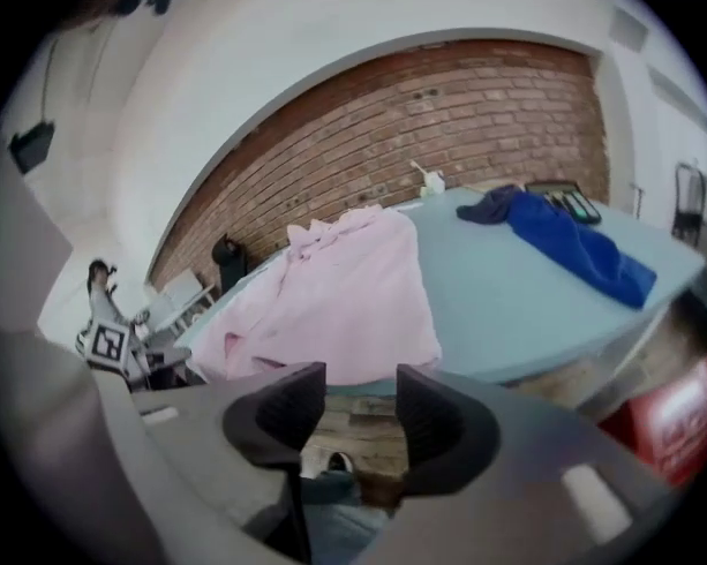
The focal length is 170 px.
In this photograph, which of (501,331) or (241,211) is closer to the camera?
(501,331)

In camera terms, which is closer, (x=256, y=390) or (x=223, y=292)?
(x=256, y=390)

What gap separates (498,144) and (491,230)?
0.709 m

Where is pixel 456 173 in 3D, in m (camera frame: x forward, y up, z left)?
(0.621, 0.483, -0.453)

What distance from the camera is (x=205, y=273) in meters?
1.410

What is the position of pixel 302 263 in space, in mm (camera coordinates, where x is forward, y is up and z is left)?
(467, 52, 140)

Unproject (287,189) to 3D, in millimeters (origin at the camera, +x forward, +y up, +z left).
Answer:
(842, 501, 359)

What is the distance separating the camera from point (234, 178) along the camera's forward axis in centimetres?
85.6

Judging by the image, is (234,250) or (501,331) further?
(234,250)

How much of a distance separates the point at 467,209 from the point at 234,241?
4.359ft

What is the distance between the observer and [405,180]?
0.698 meters

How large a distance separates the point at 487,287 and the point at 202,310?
6.588 feet

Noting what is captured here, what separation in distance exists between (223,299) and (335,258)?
543mm

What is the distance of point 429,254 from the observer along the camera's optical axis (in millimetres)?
254

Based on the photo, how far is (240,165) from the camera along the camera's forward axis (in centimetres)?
80.7

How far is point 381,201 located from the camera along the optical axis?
77.5cm

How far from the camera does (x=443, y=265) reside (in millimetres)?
216

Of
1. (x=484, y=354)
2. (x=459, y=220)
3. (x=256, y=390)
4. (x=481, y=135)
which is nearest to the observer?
(x=256, y=390)

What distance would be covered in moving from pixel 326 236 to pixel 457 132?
72.3 centimetres

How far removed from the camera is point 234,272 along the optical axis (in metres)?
0.985

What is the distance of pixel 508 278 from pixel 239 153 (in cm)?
127.9

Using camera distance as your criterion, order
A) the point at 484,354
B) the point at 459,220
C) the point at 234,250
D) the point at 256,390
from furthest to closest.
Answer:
the point at 234,250 > the point at 459,220 > the point at 484,354 > the point at 256,390

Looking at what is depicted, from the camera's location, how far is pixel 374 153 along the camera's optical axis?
666mm
